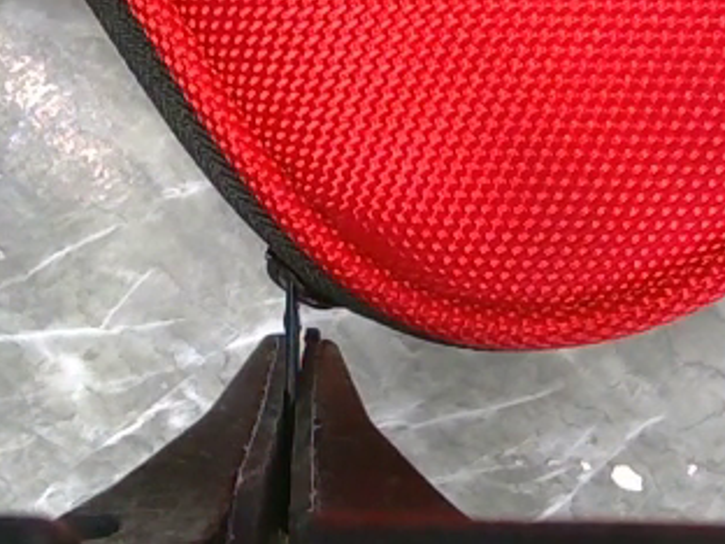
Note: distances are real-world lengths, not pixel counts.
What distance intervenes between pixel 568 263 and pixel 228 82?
0.04 metres

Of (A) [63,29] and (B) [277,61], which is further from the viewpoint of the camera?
(A) [63,29]

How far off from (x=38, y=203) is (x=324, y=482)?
0.450 feet

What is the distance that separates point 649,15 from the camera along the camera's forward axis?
0.330 feet

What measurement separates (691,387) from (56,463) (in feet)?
0.49

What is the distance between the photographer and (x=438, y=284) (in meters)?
0.10

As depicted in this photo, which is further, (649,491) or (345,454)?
(649,491)

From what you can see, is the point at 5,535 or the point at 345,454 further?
the point at 345,454

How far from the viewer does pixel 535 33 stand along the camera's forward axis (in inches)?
3.96

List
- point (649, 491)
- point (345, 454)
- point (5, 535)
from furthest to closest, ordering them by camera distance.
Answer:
point (649, 491)
point (345, 454)
point (5, 535)

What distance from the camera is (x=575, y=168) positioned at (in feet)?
0.33

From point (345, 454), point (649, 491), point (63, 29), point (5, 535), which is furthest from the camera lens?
point (649, 491)

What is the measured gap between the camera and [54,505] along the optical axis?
21.3 centimetres

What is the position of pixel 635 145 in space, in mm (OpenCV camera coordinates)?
(30, -14, 101)

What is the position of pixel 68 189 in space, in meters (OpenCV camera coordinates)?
(-0.065, -0.018, 0.200)

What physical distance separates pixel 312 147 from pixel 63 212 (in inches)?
4.58

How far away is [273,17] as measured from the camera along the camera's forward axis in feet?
0.33

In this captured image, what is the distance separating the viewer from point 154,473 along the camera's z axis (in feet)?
0.29

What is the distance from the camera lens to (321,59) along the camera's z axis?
0.10 meters

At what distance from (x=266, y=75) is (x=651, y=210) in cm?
4.5

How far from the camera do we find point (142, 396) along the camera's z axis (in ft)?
0.69

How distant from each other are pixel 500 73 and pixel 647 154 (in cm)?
1.8

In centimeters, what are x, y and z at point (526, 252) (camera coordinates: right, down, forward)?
(1.8, -0.2, 10.2)
